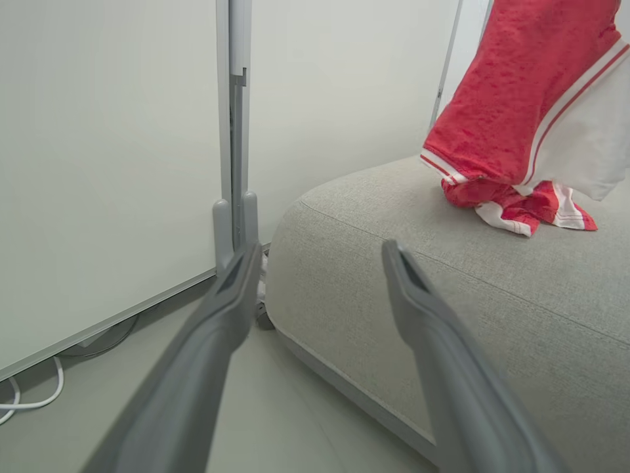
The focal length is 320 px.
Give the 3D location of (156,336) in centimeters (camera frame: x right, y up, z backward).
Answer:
(-32.2, -20.4, -66.9)

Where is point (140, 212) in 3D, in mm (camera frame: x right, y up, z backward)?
(-303, 42, -566)

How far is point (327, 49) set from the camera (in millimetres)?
755

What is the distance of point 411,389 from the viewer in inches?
15.20

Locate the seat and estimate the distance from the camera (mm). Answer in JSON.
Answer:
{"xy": [501, 316], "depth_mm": 305}

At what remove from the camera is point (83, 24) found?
0.408 meters

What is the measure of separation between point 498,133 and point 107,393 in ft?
2.317

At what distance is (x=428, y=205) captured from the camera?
16.87 inches

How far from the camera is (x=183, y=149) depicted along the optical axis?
586 millimetres

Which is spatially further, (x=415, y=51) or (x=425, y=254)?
(x=415, y=51)

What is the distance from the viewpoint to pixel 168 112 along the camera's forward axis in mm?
539

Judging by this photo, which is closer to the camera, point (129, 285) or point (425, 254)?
point (425, 254)

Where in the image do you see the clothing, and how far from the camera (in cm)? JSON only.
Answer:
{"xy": [516, 111], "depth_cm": 33.5}

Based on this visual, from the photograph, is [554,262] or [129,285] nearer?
[554,262]

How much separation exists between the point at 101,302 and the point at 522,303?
637 millimetres

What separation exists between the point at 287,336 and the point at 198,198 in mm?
327

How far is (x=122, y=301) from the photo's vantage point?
60.3 cm

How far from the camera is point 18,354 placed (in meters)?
0.494

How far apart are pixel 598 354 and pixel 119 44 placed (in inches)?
26.41
